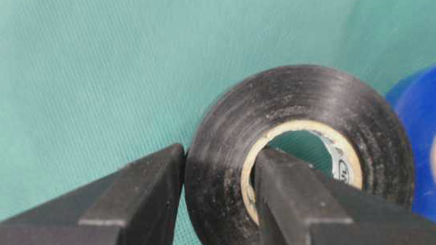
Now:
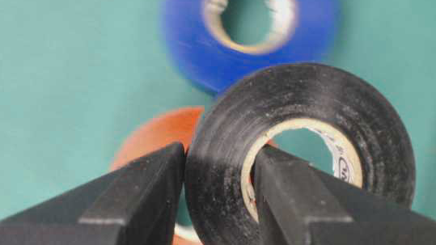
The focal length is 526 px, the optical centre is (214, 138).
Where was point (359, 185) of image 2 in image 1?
moved
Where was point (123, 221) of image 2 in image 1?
on the gripper
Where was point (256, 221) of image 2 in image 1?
moved
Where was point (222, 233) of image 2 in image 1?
moved
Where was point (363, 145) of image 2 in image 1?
moved
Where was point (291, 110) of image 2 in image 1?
moved
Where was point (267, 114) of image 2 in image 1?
moved
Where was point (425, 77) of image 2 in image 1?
out of view
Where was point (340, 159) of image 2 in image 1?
moved
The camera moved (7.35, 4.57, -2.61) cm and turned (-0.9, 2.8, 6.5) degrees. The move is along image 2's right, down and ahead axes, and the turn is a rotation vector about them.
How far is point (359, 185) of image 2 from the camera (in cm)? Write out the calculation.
Same point in image 1: it moved, so can't triangulate
Depth ≈ 14.3 cm
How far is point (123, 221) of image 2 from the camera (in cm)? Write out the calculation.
Same point in image 1: it moves with the camera, so can't triangulate
Depth ≈ 9.2 cm
